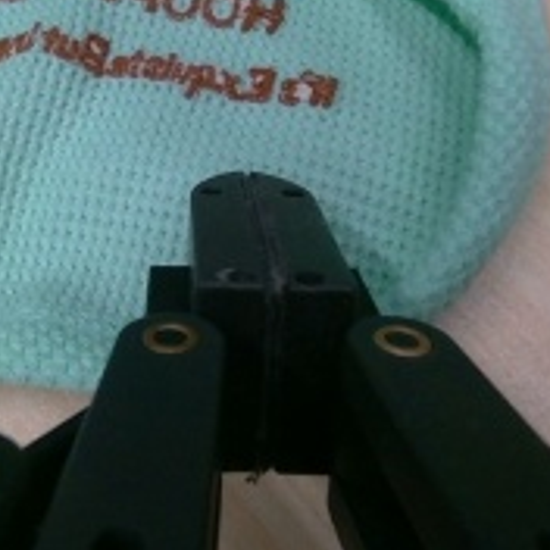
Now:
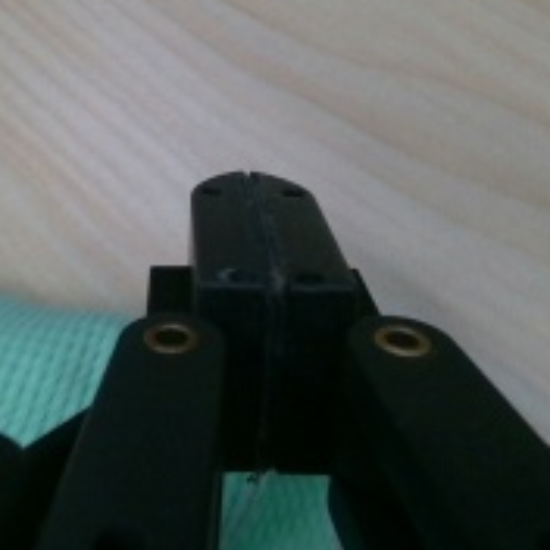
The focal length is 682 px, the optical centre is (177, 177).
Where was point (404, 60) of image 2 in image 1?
out of view
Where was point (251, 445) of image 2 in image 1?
on the gripper
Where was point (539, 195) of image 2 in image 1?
out of view
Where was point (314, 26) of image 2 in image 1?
out of view
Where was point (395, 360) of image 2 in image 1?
on the gripper
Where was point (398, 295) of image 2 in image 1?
out of view
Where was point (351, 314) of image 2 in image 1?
on the gripper
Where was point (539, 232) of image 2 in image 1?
out of view
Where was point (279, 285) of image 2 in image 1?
on the gripper
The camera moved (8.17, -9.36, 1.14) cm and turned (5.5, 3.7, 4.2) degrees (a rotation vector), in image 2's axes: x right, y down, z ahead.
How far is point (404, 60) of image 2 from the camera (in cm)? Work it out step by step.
In image 1: out of view, so can't triangulate
Depth by eye ≈ 16.6 cm
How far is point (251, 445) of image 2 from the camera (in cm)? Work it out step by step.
In image 1: it moves with the camera, so can't triangulate
Depth by eye ≈ 7.4 cm
